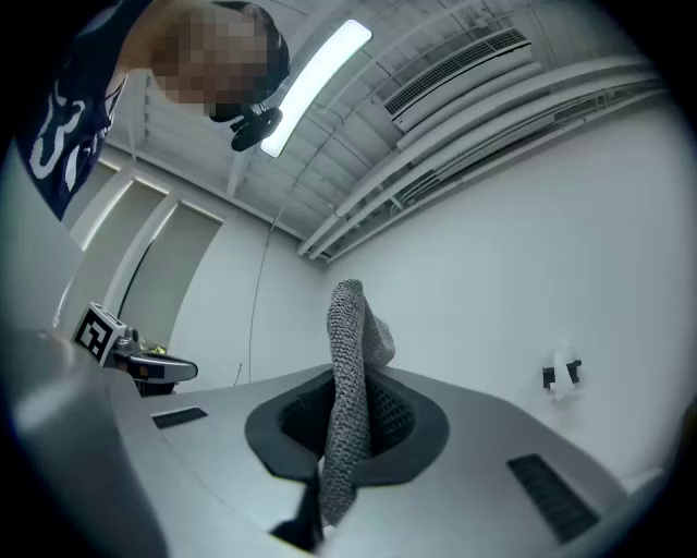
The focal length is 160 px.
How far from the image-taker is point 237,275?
187.5 centimetres

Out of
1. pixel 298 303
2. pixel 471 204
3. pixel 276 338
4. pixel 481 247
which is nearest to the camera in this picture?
pixel 481 247

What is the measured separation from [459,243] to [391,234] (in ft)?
2.63

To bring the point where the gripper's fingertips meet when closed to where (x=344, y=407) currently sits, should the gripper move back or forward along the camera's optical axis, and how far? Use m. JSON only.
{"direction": "back", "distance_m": 0.034}

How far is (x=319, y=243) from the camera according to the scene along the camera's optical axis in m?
2.52

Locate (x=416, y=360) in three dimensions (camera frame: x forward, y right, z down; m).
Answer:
(1.093, 0.459, 0.584)

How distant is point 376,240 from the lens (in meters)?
2.00

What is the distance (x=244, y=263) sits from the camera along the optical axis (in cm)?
197.4

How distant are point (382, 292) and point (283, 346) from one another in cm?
143.4

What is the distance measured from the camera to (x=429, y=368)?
99.3 cm

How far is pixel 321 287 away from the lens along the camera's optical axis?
266.4 cm

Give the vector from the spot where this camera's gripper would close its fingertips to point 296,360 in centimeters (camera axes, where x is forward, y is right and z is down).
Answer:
(188.1, -73.6, 100.1)

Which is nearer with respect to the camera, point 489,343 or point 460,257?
point 489,343

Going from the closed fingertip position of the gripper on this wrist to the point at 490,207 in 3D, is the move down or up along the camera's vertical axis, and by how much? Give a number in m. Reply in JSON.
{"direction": "up", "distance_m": 0.626}

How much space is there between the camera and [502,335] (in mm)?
735

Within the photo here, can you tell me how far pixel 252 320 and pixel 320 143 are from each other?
2.19 meters

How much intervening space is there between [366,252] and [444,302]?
1204 millimetres

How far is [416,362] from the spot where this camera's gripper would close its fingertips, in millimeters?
1210

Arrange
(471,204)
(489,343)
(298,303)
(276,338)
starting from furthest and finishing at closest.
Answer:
1. (298,303)
2. (276,338)
3. (471,204)
4. (489,343)

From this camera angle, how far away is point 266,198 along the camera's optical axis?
82.89 inches

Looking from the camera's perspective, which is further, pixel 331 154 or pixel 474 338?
pixel 331 154

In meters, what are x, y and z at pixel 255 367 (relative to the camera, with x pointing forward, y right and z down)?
(1.640, -1.148, 1.030)

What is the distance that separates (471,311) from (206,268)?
2670 millimetres

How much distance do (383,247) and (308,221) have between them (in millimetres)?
1348

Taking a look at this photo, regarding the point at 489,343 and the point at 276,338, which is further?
the point at 276,338

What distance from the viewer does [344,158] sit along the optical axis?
160.8 cm

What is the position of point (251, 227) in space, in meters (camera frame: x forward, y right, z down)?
(2.183, -1.530, -0.789)
